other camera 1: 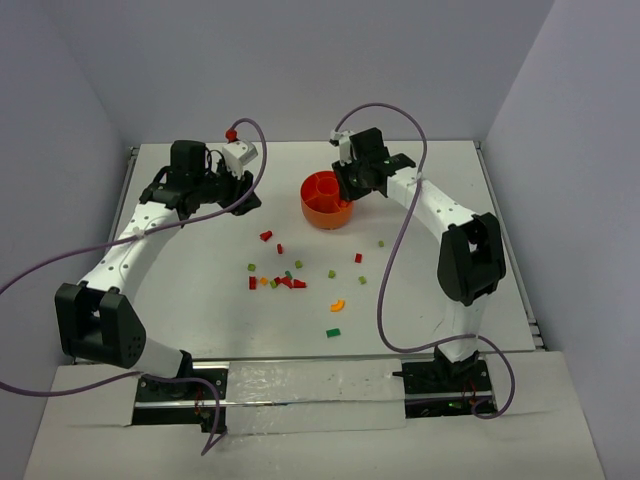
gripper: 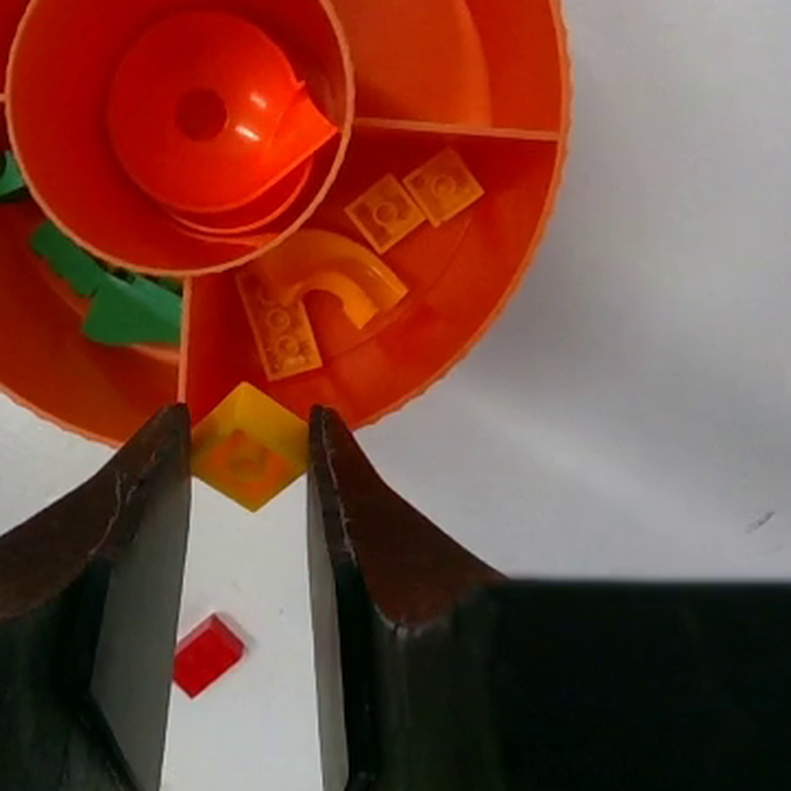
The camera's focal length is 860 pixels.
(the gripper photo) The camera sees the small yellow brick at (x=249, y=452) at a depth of 15 cm.
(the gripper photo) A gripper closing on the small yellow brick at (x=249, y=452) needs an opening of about 2 cm.
